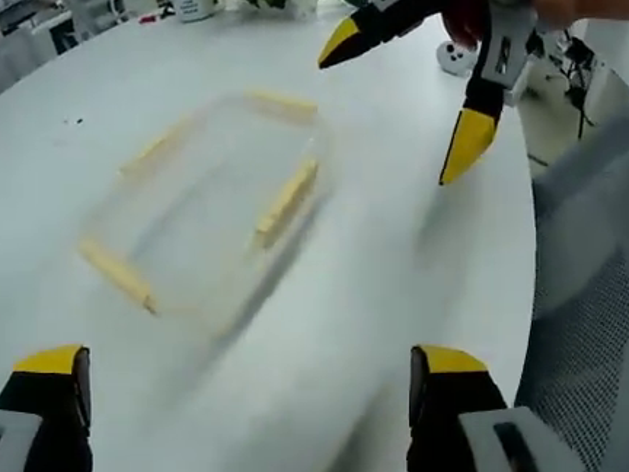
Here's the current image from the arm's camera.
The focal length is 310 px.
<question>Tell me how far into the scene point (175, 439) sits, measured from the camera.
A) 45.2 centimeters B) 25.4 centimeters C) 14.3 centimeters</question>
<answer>C)</answer>
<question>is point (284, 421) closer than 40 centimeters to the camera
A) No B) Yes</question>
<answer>B)</answer>
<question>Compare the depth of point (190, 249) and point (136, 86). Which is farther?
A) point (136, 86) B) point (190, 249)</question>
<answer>A)</answer>
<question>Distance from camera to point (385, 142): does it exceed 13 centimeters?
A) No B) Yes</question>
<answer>B)</answer>
